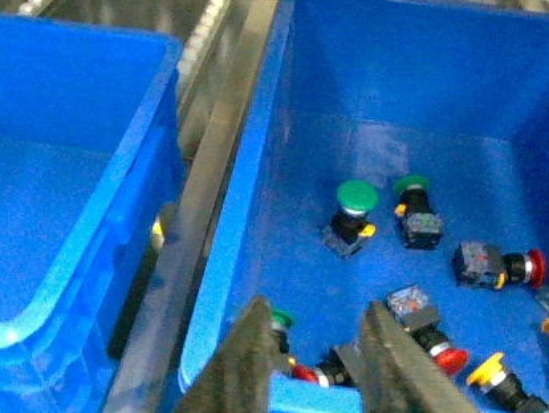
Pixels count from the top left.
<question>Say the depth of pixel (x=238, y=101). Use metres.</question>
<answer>The depth is 0.654 metres.</answer>
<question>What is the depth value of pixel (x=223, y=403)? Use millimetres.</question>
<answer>Pixel (x=223, y=403) sits about 74 millimetres away.</answer>
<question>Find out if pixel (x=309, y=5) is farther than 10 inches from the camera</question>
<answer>yes</answer>
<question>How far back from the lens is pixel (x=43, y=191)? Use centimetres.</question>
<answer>The camera is 56.7 centimetres from pixel (x=43, y=191).</answer>
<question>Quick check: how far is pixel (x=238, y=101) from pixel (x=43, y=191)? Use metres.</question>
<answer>Roughly 0.250 metres.</answer>
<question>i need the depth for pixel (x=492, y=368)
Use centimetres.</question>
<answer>Its depth is about 43.8 centimetres.</answer>
